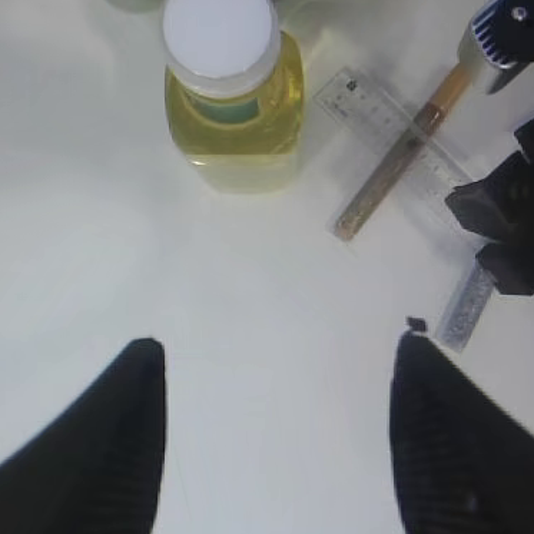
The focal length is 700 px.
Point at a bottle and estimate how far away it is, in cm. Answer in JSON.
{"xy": [235, 73], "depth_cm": 23.2}
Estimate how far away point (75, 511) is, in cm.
7.1
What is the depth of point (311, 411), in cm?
41.2
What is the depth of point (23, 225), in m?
0.430
